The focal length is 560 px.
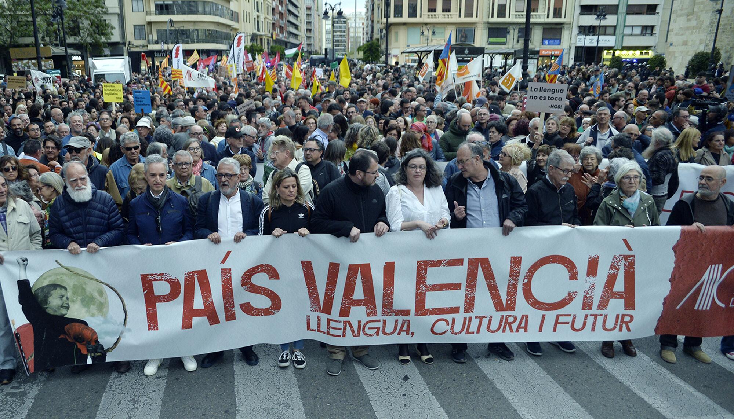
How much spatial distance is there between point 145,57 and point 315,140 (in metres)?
30.5

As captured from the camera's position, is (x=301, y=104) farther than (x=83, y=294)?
Yes

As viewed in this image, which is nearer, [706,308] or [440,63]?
[706,308]

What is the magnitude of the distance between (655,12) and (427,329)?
80420 millimetres

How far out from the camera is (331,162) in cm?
654

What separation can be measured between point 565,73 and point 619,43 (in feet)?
145

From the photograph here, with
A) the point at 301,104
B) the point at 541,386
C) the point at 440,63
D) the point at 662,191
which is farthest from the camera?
the point at 440,63

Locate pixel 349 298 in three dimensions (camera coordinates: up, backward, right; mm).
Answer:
(-747, -4727, -144)

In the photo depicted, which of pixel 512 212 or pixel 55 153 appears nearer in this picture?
pixel 512 212

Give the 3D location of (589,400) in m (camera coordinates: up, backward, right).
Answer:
(-1.45, -4.25, 1.68)

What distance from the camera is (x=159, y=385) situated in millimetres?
4500

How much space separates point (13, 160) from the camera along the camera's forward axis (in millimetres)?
5719

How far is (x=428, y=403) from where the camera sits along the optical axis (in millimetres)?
4223

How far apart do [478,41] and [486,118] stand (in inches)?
2801

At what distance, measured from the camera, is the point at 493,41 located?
76000 mm

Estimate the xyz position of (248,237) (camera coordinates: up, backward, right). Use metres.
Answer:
(-0.23, -4.62, -0.98)

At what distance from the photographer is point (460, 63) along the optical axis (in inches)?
1816

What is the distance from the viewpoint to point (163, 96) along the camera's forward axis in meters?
18.5

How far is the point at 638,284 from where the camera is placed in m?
4.77

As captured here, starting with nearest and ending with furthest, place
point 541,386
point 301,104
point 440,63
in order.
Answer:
point 541,386 → point 301,104 → point 440,63

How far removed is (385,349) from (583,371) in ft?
5.53

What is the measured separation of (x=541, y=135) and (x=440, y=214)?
3718mm

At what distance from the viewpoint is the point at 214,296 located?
466 cm
